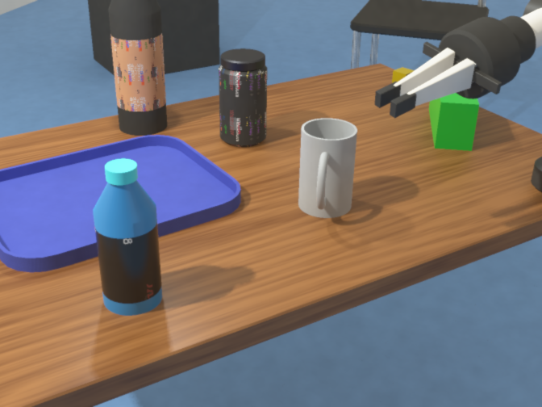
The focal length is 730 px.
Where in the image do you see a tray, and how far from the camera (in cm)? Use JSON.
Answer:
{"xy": [68, 188], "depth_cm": 95.9}

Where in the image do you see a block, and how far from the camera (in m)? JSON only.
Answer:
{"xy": [453, 122], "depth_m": 1.073}

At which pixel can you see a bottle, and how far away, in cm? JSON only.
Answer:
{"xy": [127, 242], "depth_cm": 68.9}

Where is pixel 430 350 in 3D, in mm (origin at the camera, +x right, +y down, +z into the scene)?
(371, 341, 1696)

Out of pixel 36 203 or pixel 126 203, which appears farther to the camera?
pixel 36 203

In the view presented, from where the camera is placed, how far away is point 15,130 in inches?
109.03

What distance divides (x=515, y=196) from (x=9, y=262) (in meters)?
0.64

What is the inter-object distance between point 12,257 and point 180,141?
1.122 ft

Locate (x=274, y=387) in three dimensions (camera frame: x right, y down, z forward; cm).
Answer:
(0.8, 39.9, 157.9)

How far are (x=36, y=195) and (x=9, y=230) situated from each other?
0.09 m

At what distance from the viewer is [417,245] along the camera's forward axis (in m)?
0.86

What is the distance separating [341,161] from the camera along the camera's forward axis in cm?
87.4

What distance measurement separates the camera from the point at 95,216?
0.69 metres

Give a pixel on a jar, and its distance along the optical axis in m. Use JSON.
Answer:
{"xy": [243, 97], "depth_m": 1.045}

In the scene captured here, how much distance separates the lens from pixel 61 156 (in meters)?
1.01

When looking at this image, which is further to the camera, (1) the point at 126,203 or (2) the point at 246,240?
(2) the point at 246,240

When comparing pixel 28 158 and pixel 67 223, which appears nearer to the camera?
pixel 67 223

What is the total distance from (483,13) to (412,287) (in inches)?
46.71

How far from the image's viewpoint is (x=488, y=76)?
78.2cm

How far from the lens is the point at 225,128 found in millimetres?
1080

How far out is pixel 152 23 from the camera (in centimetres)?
105.0
